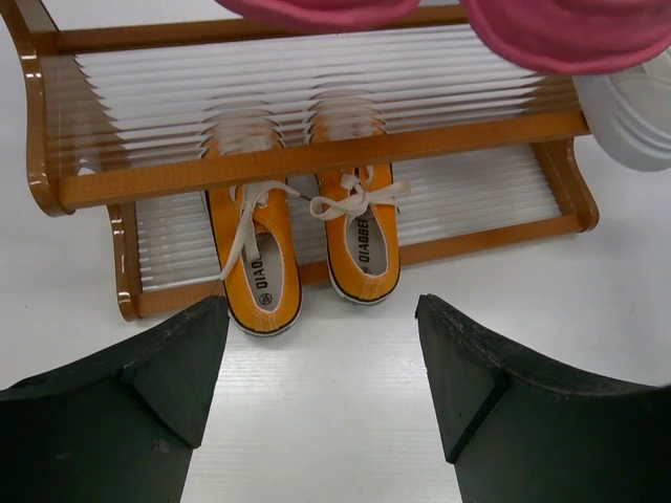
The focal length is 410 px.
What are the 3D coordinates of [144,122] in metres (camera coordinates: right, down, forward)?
(-0.197, -0.137, 0.412)

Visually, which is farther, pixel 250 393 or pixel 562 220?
pixel 562 220

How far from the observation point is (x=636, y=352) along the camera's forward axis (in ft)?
1.406

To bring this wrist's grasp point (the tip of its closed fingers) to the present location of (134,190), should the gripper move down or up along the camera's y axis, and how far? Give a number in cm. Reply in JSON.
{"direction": "up", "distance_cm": 5.9}

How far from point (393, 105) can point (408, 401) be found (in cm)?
29.4

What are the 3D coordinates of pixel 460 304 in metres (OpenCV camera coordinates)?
(0.127, 0.049, 0.424)

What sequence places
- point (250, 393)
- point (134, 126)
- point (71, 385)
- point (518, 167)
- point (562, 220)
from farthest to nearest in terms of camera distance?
point (518, 167), point (562, 220), point (134, 126), point (250, 393), point (71, 385)

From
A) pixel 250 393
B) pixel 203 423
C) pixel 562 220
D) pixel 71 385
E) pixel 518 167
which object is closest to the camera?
pixel 71 385

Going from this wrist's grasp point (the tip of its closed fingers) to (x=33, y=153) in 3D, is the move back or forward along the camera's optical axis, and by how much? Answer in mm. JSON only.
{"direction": "forward", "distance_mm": 94}

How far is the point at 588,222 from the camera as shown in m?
0.441

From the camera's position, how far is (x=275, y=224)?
0.347m

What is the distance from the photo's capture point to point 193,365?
11.5 centimetres

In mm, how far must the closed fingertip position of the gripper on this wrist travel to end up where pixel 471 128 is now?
223

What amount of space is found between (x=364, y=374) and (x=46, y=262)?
324 millimetres

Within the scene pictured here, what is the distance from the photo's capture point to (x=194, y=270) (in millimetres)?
402

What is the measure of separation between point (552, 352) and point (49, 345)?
0.482m

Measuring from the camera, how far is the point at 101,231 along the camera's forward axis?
0.409 m

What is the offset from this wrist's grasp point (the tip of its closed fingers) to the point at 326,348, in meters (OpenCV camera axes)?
(-0.006, 0.071, 0.244)

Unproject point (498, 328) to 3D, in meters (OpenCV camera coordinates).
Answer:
(0.164, 0.073, 0.420)

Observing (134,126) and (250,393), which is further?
(134,126)

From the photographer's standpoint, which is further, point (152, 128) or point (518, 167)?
point (518, 167)

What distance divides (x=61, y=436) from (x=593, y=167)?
23.27 inches

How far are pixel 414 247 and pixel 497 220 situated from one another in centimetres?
11.6

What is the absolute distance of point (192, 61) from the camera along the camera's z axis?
1.313 ft

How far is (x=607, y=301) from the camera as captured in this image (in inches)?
17.53

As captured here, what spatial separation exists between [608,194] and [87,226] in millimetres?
591

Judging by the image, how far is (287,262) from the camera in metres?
0.345
